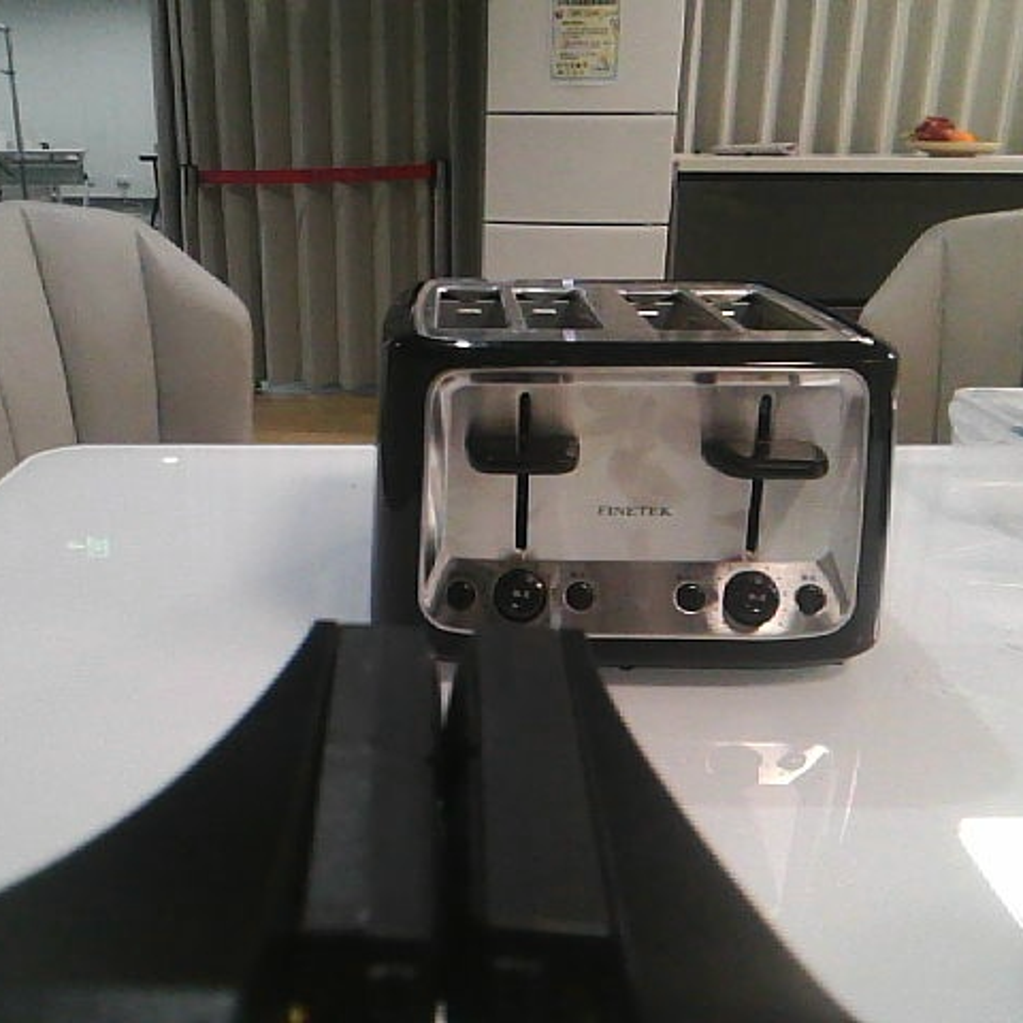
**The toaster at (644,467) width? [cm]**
Side to side, the width of the toaster at (644,467) is about 25 centimeters.

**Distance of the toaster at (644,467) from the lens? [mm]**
From where the picture was taken, the toaster at (644,467) is about 508 millimeters away.

